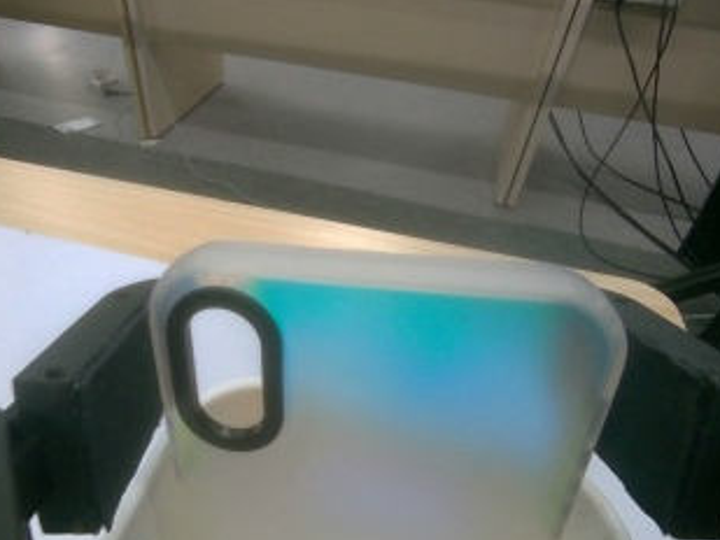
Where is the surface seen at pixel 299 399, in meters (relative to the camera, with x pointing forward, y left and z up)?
(0.076, 0.009, -0.020)

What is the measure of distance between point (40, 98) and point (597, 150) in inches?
80.89

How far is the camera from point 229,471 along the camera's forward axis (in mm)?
82

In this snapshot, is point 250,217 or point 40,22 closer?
point 250,217

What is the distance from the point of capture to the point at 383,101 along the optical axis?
2.126m

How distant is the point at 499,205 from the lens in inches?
64.15

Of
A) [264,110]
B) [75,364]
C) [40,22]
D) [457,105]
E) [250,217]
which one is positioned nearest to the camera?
[75,364]

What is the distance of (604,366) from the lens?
0.073m

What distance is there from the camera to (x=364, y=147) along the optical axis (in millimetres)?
1810

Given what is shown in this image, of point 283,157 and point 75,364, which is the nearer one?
point 75,364

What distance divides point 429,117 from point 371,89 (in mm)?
319

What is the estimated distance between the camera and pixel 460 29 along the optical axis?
1.324 m

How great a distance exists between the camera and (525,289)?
69 mm

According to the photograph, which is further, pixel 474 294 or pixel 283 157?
pixel 283 157

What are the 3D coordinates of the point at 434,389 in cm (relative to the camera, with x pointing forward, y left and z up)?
(7.5, -1.1, -1.8)

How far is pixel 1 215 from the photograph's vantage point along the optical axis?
33.4 centimetres

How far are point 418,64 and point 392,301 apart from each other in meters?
1.457

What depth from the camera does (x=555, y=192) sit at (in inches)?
68.28

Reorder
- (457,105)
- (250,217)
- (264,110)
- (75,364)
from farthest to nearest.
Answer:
(457,105), (264,110), (250,217), (75,364)

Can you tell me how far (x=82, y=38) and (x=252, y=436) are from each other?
2810mm

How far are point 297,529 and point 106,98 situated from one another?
2141 mm

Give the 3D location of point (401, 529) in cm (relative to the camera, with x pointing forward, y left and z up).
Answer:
(8.6, -0.7, -4.4)
